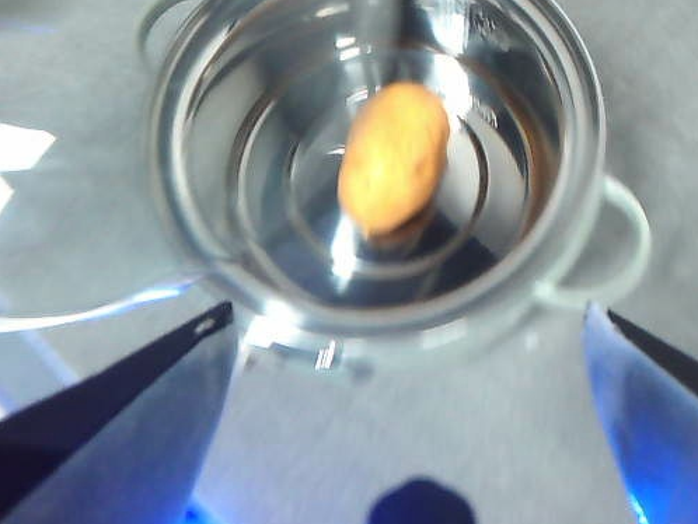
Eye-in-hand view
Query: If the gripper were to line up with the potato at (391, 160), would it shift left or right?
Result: Left
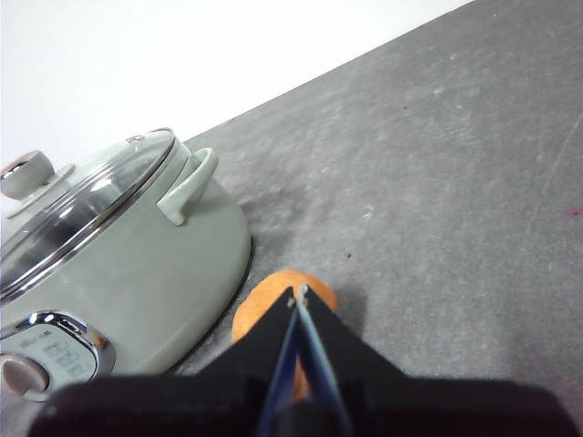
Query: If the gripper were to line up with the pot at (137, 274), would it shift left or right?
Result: Left
